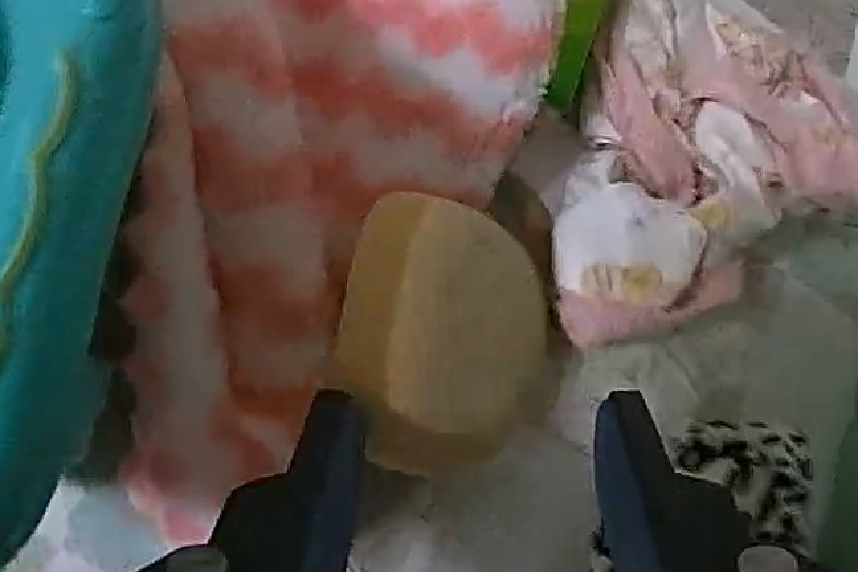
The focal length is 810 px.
deeper object, the pink cloth at 720,125 vs the pink-and-white zigzag cloth at 359,16	the pink cloth
the pink cloth at 720,125 breadth	5 centimetres
line length the pink cloth at 720,125 to the pink-and-white zigzag cloth at 359,16	8 centimetres
